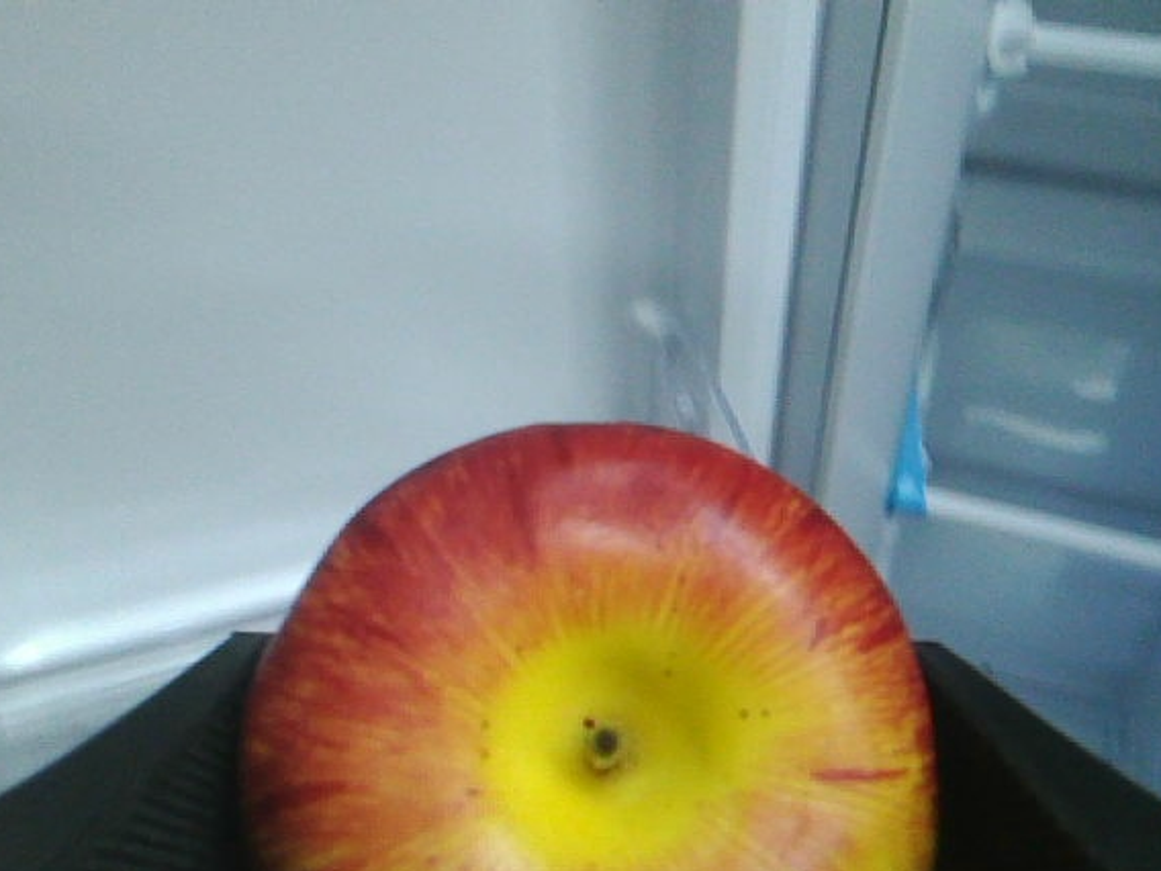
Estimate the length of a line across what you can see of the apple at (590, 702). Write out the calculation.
True span ~ 6.4 cm
Endpoints: (248, 702), (926, 702)
Apparent span = 926 - 248 = 678 px
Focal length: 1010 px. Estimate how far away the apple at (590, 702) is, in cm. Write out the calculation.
Depth = focal length * true span / apparent span = 1010 * 6.4 / 678 = 9.5 cm
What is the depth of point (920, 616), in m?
1.033
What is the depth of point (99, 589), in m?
0.367
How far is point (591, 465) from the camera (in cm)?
10.0
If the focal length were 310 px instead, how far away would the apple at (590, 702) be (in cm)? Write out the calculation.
Depth = focal length * true span / apparent span = 310 * 6.4 / 678 = 2.9 cm
